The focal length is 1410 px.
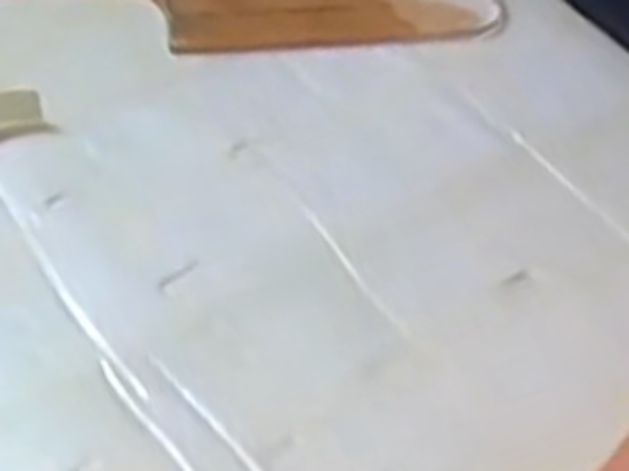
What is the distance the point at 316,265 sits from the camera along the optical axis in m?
0.431

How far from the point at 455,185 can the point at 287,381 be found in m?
0.094

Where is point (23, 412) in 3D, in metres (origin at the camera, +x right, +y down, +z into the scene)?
(-0.080, 0.049, 0.385)

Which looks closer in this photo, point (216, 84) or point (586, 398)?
point (586, 398)

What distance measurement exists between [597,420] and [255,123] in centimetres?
14.8

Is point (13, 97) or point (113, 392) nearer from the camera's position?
point (113, 392)

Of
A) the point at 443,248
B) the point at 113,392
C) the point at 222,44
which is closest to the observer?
the point at 113,392

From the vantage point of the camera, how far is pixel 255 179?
17.80 inches

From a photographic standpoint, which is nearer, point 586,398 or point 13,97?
point 586,398

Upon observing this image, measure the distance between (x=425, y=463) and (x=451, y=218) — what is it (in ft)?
0.291

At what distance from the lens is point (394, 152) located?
46.4 cm

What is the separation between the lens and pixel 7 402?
387mm

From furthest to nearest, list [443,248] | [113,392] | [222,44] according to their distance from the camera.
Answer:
[222,44] > [443,248] > [113,392]

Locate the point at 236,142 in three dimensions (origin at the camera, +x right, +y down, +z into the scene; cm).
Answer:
(-2.6, -3.1, 46.1)

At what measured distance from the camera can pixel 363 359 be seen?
409 mm

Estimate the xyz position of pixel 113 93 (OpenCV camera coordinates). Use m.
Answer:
(-0.067, -0.048, 0.469)

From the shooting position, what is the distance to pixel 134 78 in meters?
0.474

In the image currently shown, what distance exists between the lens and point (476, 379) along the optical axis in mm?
409

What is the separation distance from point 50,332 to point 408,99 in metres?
0.152

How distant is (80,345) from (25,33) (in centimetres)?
13.5

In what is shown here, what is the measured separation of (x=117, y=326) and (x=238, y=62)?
0.387 feet

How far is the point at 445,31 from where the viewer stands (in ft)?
1.638

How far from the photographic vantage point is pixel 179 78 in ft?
1.565
